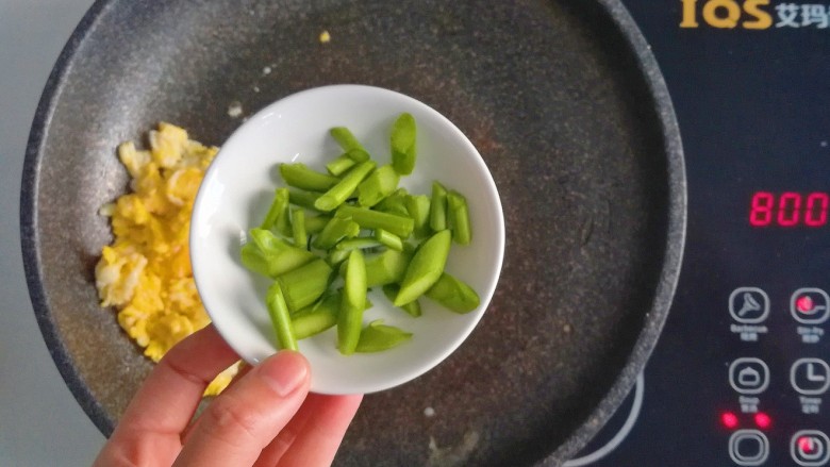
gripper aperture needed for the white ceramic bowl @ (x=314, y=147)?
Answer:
0.119 meters
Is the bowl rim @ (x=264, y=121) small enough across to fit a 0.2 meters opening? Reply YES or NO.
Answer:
YES
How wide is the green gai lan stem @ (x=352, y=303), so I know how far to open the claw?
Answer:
0.009 meters
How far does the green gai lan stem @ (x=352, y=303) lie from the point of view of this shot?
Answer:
0.413 meters
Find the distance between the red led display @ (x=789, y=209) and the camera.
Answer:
0.466 meters
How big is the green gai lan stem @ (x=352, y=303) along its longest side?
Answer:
0.039 meters
